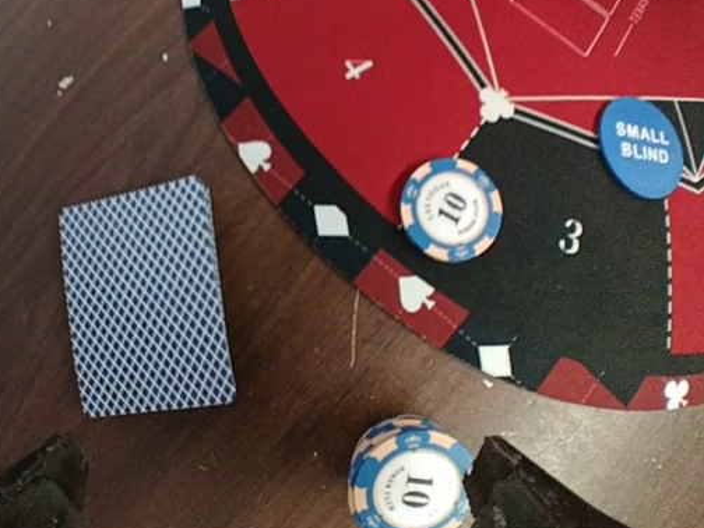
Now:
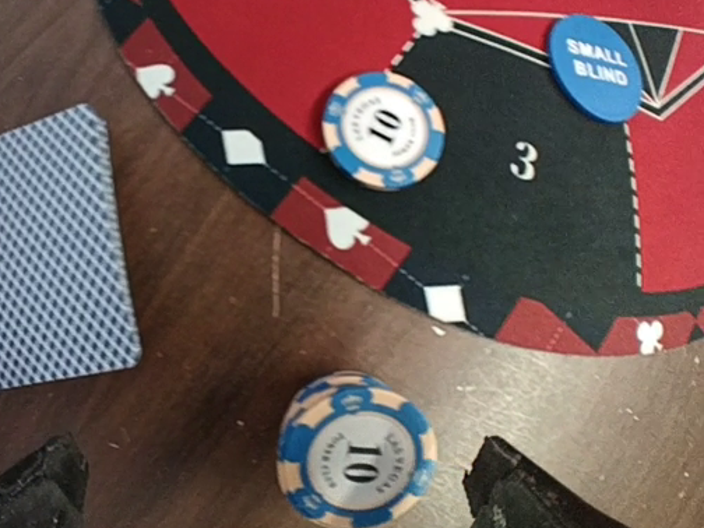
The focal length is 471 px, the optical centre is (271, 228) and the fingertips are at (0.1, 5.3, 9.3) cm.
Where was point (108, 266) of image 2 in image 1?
[213, 317]
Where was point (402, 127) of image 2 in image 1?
[467, 208]
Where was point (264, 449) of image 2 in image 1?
[333, 476]
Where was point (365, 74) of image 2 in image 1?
[437, 160]
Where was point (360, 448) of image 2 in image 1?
[416, 479]
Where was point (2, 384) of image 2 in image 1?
[109, 412]
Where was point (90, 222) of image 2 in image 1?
[198, 280]
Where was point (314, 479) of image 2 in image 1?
[377, 503]
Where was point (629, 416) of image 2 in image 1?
[653, 465]
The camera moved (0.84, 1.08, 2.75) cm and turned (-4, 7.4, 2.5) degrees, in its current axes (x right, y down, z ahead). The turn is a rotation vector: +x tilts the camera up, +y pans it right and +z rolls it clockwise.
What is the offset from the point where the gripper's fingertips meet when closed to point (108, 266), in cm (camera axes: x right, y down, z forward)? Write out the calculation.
Match in image 1: (213, 317)
Lens distortion: too large to triangulate
Depth ≈ 13.5 cm
Right of the camera ≈ -4.9 cm
Down from the camera ≈ 1.1 cm
From the fingertips = (right, down, depth) - fingertips = (-4.9, 1.1, 13.5) - (0.1, 5.3, 9.3) = (-5.0, -4.2, 4.2) cm
If I closed now, would that point be between the fingertips? no
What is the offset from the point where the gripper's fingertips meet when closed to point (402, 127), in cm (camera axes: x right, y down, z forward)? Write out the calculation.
Match in image 1: (467, 208)
Lens distortion: small
Corrected for the turn = (467, 208) rotated by (4, -7.4, -2.5) degrees = (398, 170)
Shift in y = 170 - 127 = 43 px
Pixels from centre = 170 - 228 = -58 px
Depth = (focal length × move down - pixels from centre × move ahead) / shift = (471 × 1.08 - (-58) × 2.75) / 43 = (508.68 - (-159.5)) / 43 = 668.18 / 43 = 15.5 cm
Right of the camera ≈ 4.5 cm
Down from the camera ≈ -3.5 cm
From the fingertips = (right, down, depth) - fingertips = (4.5, -3.5, 15.5) - (0.1, 5.3, 9.3) = (4.4, -8.8, 6.2) cm
If I closed now, would that point be between the fingertips? no
